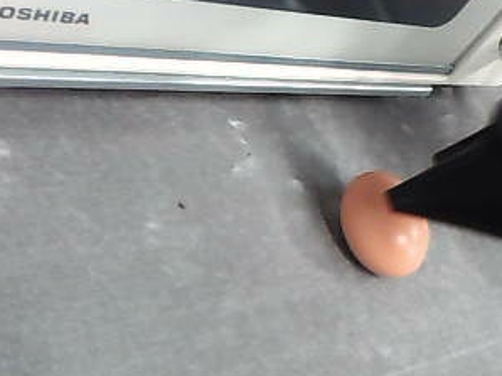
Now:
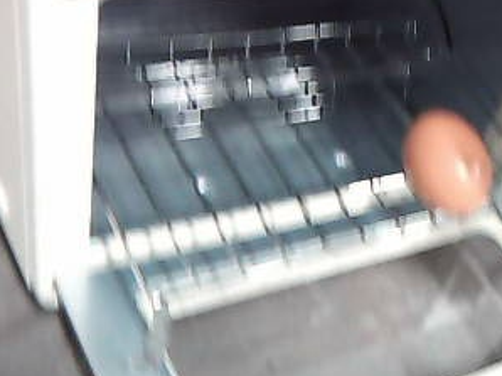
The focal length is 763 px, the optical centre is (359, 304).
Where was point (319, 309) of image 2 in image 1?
[243, 154]
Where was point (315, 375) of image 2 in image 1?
[231, 223]
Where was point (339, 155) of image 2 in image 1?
out of view
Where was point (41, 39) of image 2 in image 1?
out of view
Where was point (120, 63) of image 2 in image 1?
out of view
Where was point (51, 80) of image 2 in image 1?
out of view
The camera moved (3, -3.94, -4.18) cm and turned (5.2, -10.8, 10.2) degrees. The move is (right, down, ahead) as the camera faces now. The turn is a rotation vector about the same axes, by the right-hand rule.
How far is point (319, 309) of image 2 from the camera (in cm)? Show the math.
Match in image 1: (243, 154)
Lens distortion: small
With the camera's turn undone = (243, 154) rotated by (-5.2, 10.8, -10.2) degrees = (370, 236)
Parallax in y = 236 - 309 = -73 px
Pixels from centre = 236 - 304 = -68 px
Depth = (focal length * move down - pixels from centre * move ahead) / parallax = (763 * (-3.94) - (-68) * (-4.18)) / (-73) = (-3006.22 - 284.24) / (-73) = -3290.46 / (-73) = 45.1 cm
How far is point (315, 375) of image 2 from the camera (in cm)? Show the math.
Match in image 1: (231, 223)
Lens distortion: small
With the camera's turn undone = (231, 223) rotated by (-5.2, 10.8, -10.2) degrees = (370, 304)
Parallax in y = 304 - 375 = -71 px
Pixels from centre = 304 - 304 = 0 px
Depth = (focal length * move down - pixels from centre * move ahead) / parallax = (763 * (-3.94) - 0 * (-4.18)) / (-71) = (-3006.22 - 0) / (-71) = -3006.22 / (-71) = 42.3 cm
